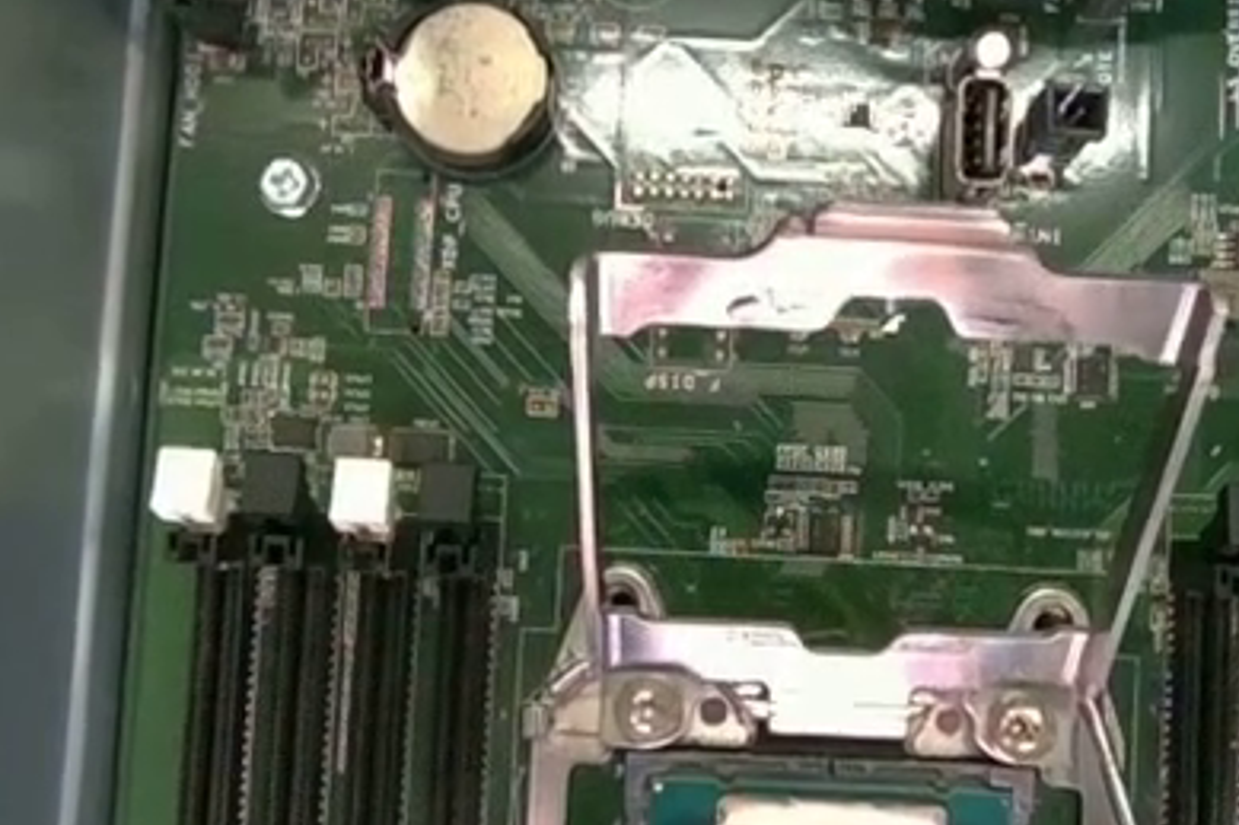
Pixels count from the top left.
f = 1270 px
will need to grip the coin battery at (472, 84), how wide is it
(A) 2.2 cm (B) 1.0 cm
(A) 2.2 cm
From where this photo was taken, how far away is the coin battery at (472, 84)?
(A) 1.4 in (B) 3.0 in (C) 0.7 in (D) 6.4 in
(D) 6.4 in
